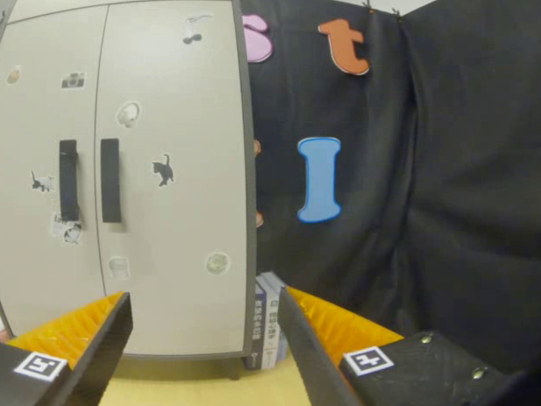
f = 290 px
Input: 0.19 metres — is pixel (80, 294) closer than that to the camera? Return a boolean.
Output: false
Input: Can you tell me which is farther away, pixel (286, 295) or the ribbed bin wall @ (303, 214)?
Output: no ribbed bin wall in view
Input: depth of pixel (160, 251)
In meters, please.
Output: ~0.51 metres
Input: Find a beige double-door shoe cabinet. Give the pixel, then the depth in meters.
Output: (117, 160), 0.45 metres
